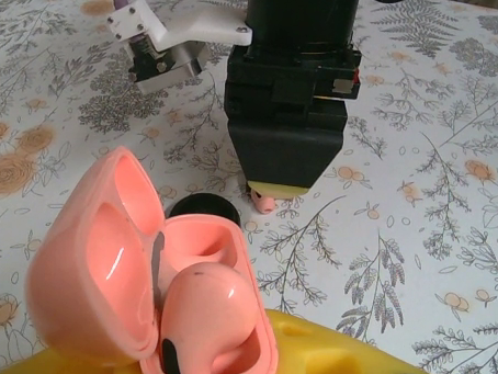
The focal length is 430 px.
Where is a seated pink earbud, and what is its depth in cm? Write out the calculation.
Pixel: (210, 307)
Opposite edges: (161, 316), (253, 329)
Apparent size = sqrt((253 - 161)**2 + (329 - 316)**2) = 93 px
True size ~ 1.4 cm
Distance = focal length * true size / apparent size = 430 * 1.4 / 93 = 6.5 cm
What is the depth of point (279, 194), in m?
0.249
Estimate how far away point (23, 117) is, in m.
0.382
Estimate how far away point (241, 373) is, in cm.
6.5
